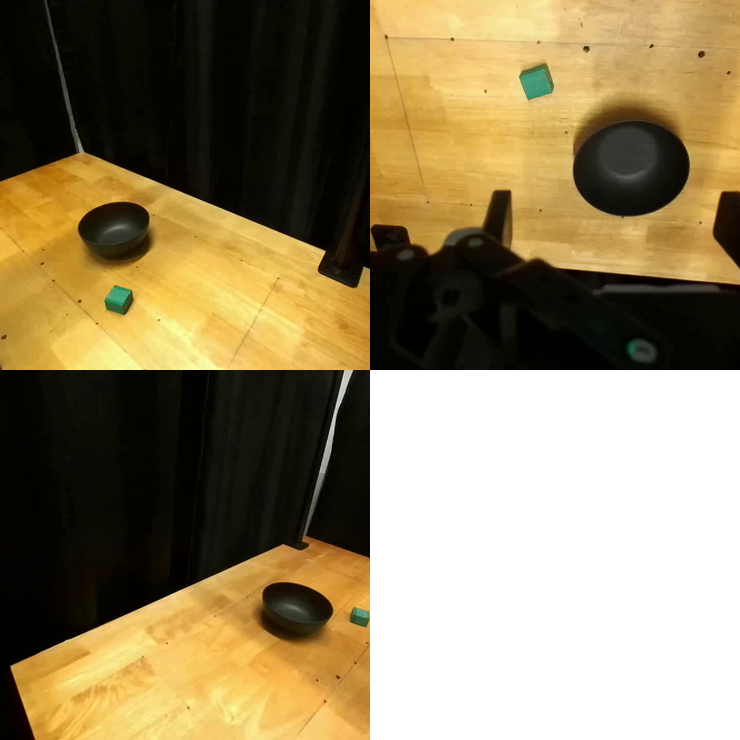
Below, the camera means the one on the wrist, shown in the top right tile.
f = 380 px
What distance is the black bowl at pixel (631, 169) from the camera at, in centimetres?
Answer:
51.8 cm
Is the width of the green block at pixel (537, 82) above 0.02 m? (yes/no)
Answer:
Yes
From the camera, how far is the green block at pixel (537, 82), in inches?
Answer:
17.6 in
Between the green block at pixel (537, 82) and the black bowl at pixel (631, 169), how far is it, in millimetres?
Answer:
177 mm
